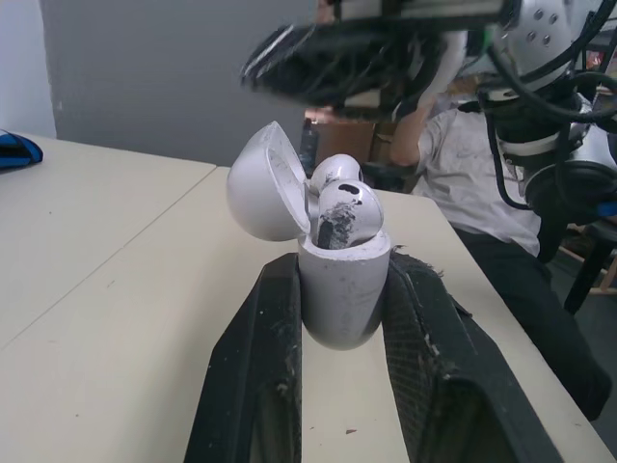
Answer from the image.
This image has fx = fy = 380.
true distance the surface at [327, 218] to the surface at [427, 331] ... 3.0 centimetres
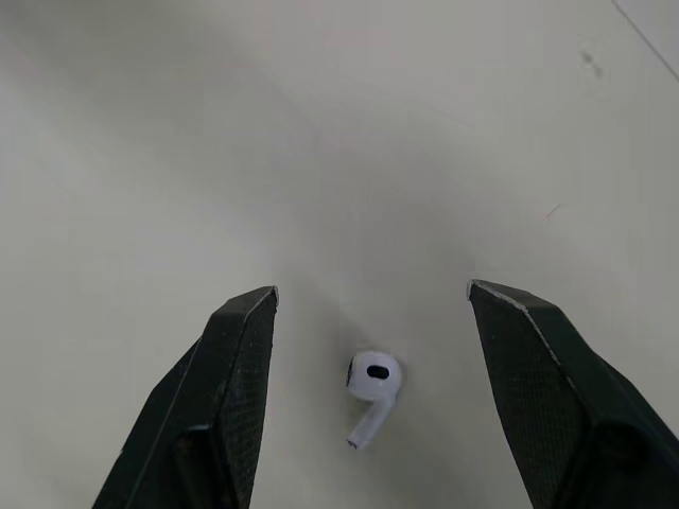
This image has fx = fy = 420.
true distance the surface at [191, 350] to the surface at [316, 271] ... 6.8 centimetres
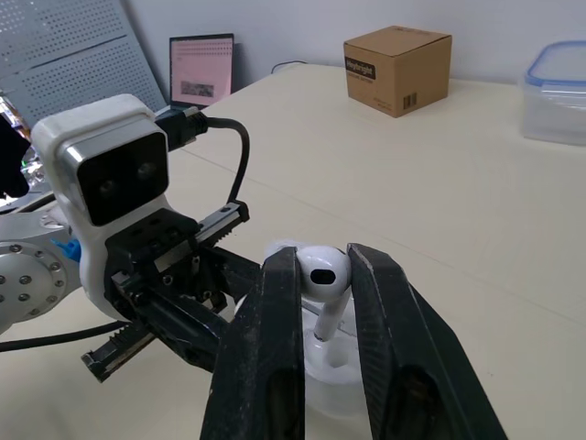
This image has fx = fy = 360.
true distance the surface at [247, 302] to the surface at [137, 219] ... 12.2 centimetres
